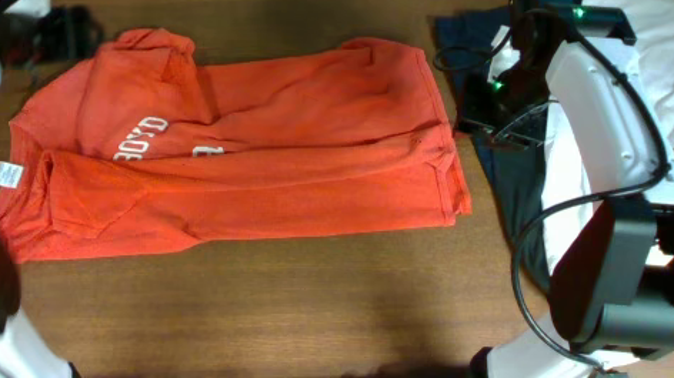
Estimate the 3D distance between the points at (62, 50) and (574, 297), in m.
0.577
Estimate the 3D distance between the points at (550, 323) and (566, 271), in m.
0.084
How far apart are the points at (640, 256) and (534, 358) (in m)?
0.194
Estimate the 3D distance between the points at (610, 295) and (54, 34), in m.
0.610
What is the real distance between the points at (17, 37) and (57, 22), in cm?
7.0
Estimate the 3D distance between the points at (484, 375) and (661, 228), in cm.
29.8
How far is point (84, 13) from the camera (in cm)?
77.4
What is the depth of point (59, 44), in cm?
76.0
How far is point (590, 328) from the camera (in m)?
0.473
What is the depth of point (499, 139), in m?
0.764
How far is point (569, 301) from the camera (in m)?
0.498
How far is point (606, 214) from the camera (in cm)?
45.4
